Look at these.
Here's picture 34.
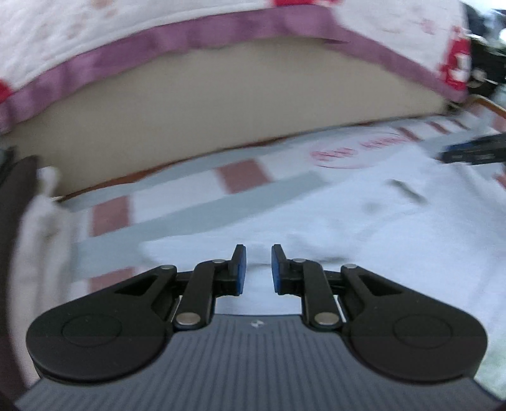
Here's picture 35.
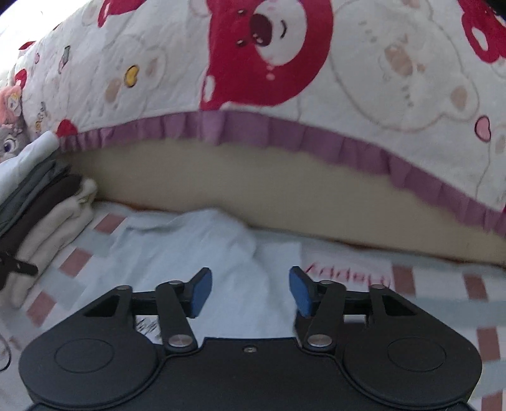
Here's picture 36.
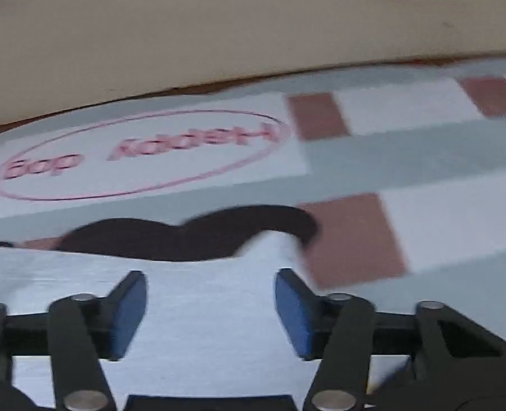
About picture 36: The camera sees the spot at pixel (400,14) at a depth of 15in.
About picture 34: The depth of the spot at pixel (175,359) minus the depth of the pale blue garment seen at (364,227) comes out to -9in.
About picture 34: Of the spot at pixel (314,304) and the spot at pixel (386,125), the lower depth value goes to the spot at pixel (314,304).
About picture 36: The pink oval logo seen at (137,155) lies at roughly 14in from the camera.
